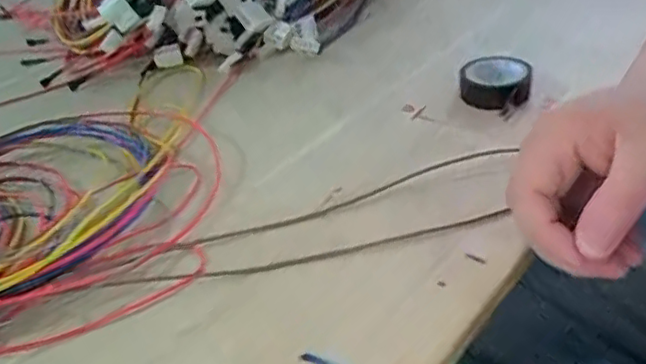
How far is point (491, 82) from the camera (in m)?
0.461
